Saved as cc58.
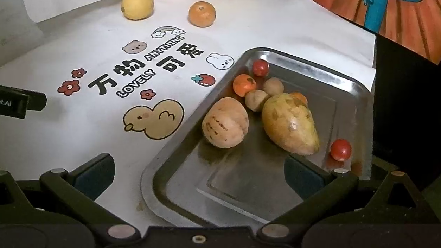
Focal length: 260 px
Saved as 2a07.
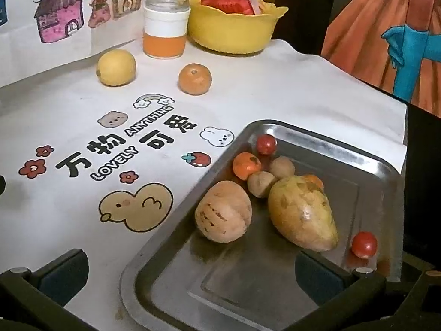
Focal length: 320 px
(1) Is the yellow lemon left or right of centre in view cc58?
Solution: left
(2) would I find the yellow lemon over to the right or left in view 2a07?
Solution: left
